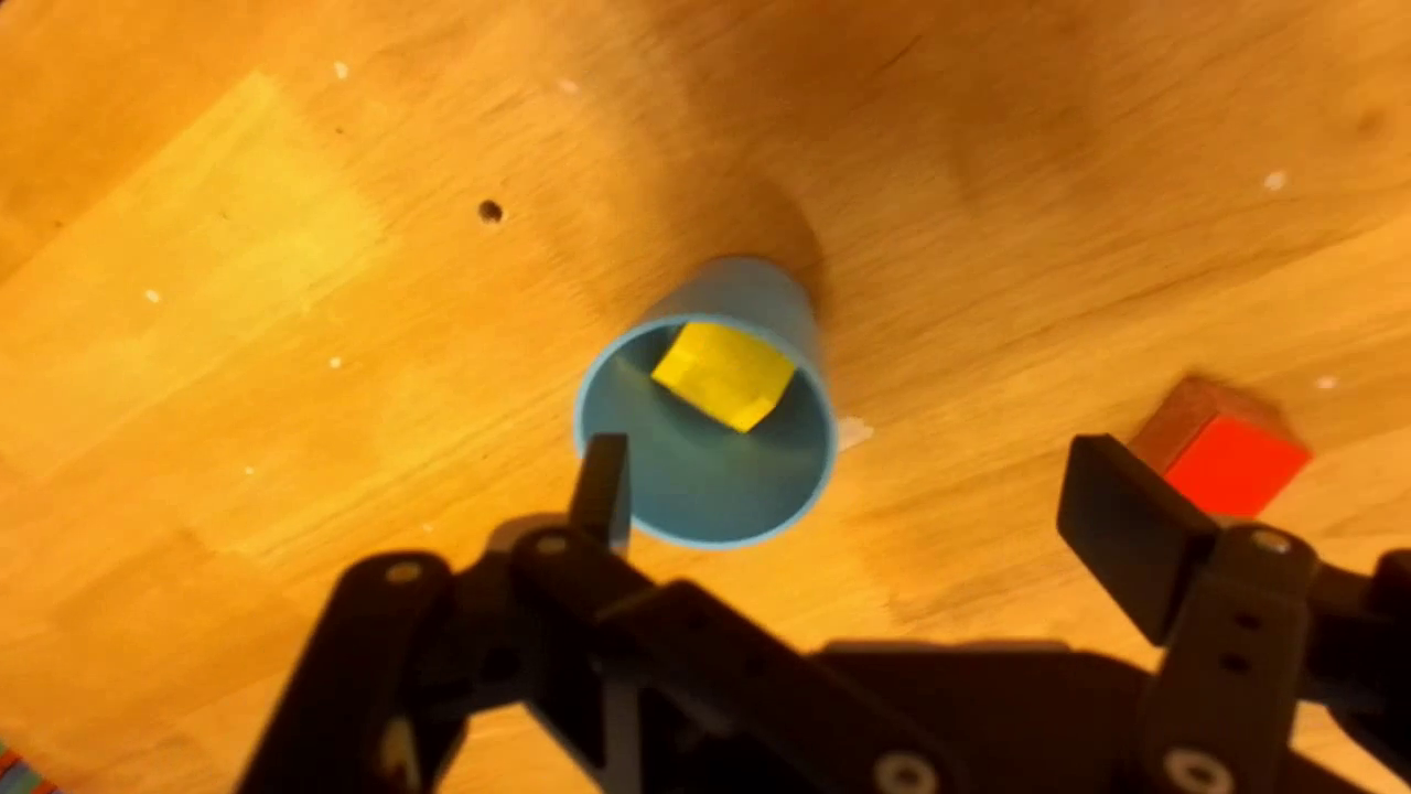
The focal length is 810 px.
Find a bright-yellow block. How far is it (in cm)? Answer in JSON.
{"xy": [726, 376], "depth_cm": 25.2}
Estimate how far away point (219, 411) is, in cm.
37.0
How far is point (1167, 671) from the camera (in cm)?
8.2
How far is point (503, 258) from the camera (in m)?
0.306
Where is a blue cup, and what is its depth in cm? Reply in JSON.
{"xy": [717, 491], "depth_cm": 24.6}
